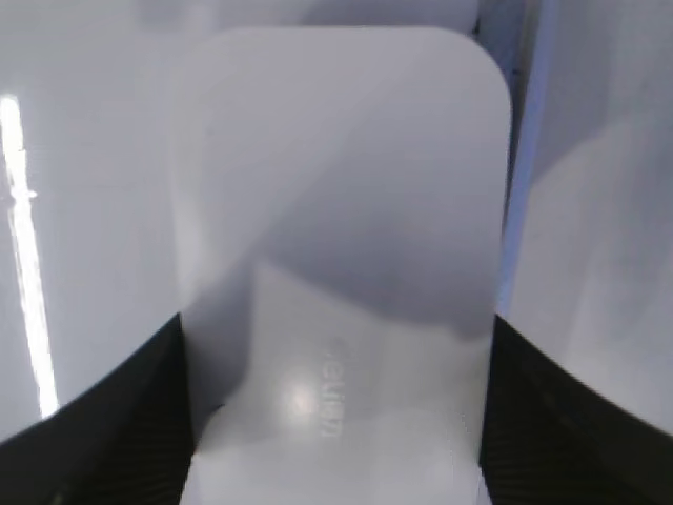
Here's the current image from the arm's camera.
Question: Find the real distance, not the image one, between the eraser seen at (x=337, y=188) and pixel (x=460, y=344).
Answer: 3.8 centimeters

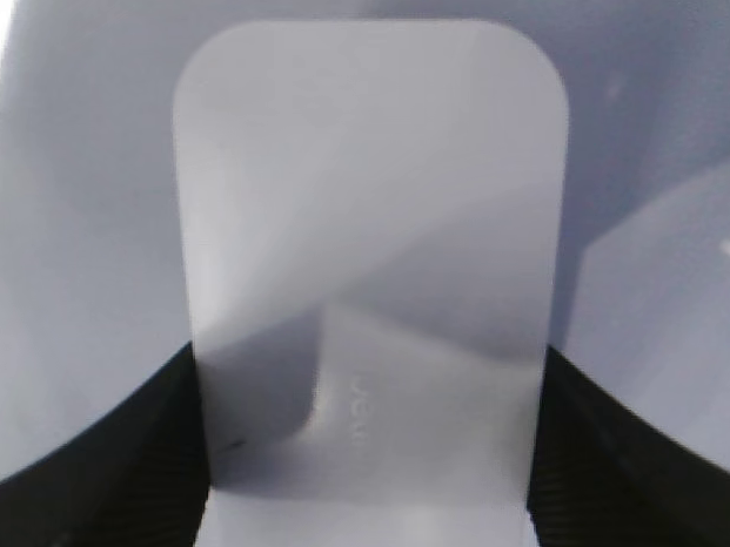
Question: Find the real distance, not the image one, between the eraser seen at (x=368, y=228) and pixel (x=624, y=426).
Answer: 4.9 centimeters

